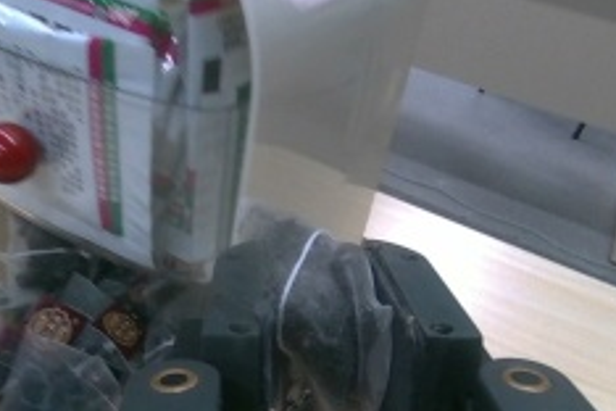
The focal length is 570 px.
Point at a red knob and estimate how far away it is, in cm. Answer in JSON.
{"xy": [6, 140], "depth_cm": 15.5}
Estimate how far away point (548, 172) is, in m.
1.778
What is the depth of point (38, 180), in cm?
17.4
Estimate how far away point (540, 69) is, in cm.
135.7
